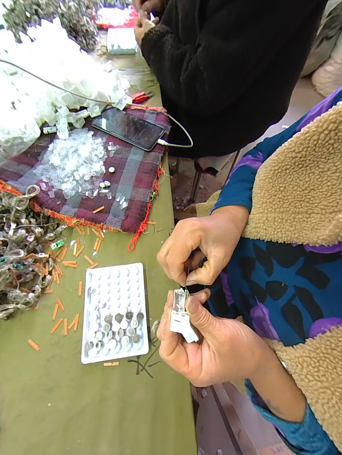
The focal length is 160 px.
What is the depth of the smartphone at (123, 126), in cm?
38.4
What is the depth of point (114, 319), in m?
0.252
